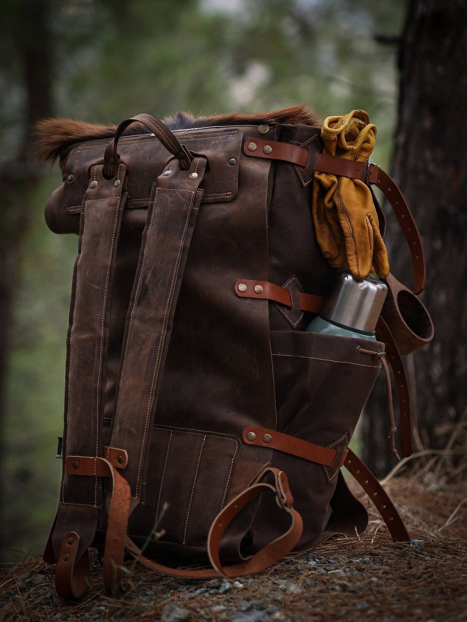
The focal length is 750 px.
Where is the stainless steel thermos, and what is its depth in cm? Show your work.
Position in the image: (351, 308)
Opposite edges: (310, 332), (383, 283)
Size in the image = sqrt((383 - 310)^2 + (332 - 283)^2) = 88 px
True size: about 10.7 cm
Distance = focal length * true size / size in the image = 750 * 10.7 / 88 = 91.2 cm
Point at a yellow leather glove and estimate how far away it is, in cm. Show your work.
Position in the image: (348, 201)
Opposite edges: (342, 116), (354, 275)
Size in the image = sqrt((354 - 342)^2 + (275 - 116)^2) = 159 px
True size: about 19.3 cm
Distance = focal length * true size / size in the image = 750 * 19.3 / 159 = 91.0 cm
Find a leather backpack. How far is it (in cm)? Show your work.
Position in the image: (210, 349)
Opposite edges: (210, 117), (210, 576)
Size in the image = 576 - 117 = 459 px
True size: about 55.0 cm
Distance = focal length * true size / size in the image = 750 * 55.0 / 459 = 89.9 cm
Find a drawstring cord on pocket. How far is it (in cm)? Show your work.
Position in the image: (388, 395)
Opposite edges: (377, 352), (399, 459)
Size in the image = sqrt((399 - 377)^2 + (459 - 352)^2) = 109 px
True size: about 13.4 cm
Distance = focal length * true size / size in the image = 750 * 13.4 / 109 = 92.2 cm
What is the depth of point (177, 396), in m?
0.914
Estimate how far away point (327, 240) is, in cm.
91.8
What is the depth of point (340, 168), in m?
0.909
